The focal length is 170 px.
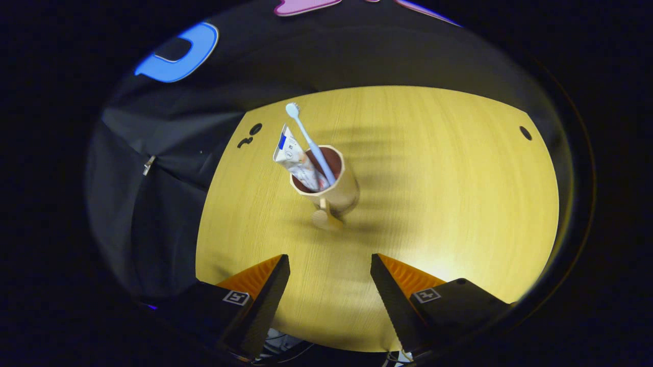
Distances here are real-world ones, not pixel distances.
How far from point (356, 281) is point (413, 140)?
0.318 metres

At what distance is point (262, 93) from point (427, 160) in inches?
19.80

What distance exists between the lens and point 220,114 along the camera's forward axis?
482 millimetres

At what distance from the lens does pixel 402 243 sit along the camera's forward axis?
0.232 meters

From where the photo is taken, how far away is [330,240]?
0.906ft

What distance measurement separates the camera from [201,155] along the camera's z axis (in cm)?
62.0

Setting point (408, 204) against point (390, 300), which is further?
point (408, 204)

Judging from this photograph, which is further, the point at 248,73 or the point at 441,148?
the point at 248,73

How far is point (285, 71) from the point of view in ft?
0.999

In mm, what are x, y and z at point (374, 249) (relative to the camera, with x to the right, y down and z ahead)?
(78, 115, 245)

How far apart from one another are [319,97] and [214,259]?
624mm

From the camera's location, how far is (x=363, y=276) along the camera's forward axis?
0.766 feet

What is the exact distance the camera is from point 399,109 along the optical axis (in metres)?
0.320

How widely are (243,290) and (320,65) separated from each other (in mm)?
456

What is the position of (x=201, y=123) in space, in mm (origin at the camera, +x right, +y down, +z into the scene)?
(-513, -300, 467)

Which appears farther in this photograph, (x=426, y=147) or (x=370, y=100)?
(x=370, y=100)

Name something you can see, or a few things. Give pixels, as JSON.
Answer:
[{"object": "pale blue toothbrush", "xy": [307, 137]}, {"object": "toothpaste tube", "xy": [293, 161]}, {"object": "cup", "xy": [334, 191]}]

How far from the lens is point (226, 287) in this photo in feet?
0.244
